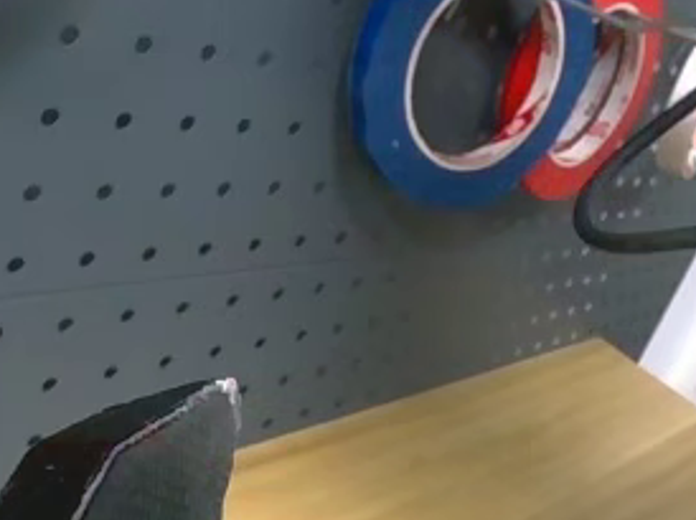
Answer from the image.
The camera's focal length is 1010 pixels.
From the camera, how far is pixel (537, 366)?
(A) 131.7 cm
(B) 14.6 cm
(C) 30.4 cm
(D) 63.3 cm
(D) 63.3 cm
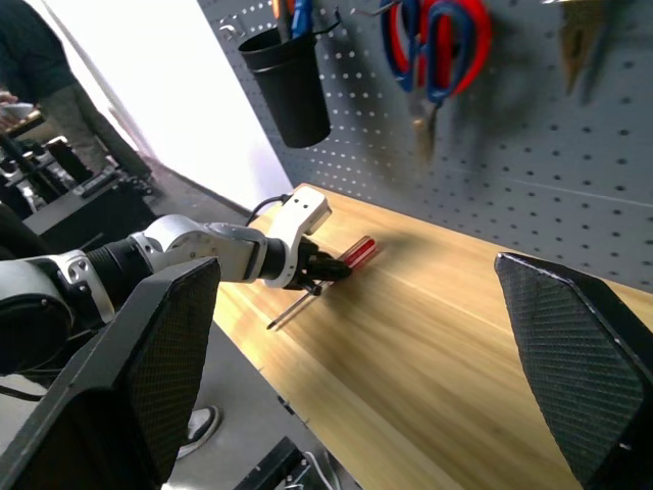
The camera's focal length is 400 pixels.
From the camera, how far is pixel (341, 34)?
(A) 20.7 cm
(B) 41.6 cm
(B) 41.6 cm
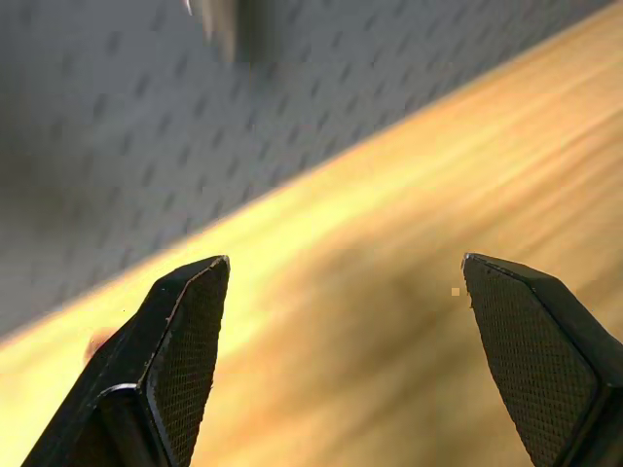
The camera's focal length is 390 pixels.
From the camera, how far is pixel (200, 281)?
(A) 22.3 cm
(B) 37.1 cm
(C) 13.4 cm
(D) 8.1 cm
(D) 8.1 cm
